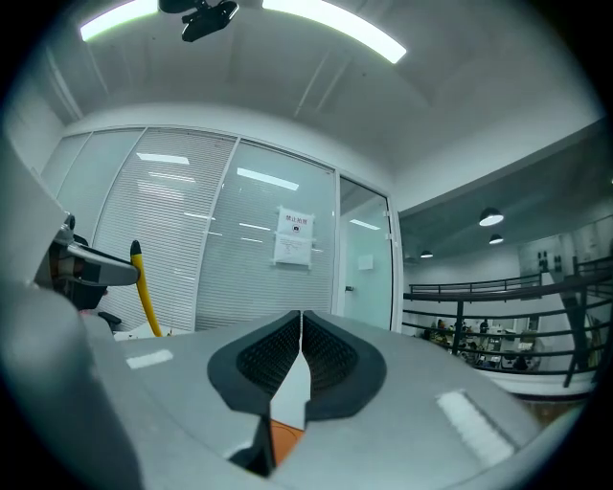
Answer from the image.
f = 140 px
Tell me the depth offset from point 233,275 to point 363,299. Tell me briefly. It's 953 mm deeper.
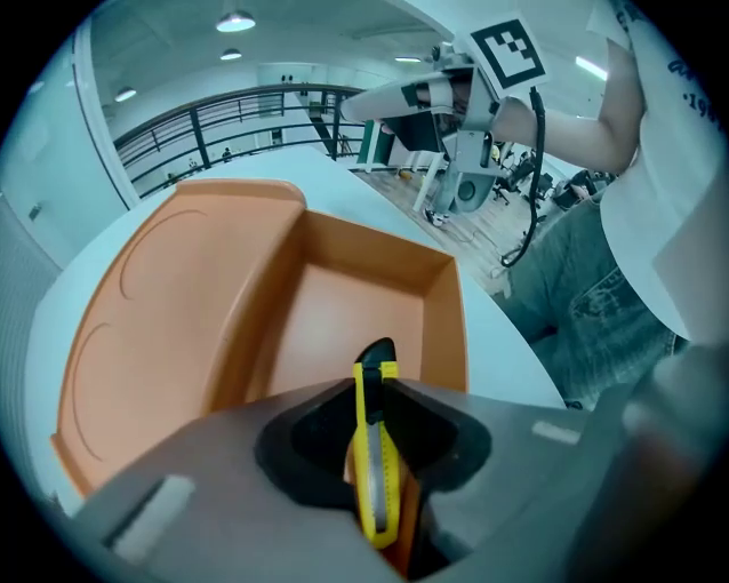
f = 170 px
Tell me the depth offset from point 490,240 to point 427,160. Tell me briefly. It's 495 mm deeper.
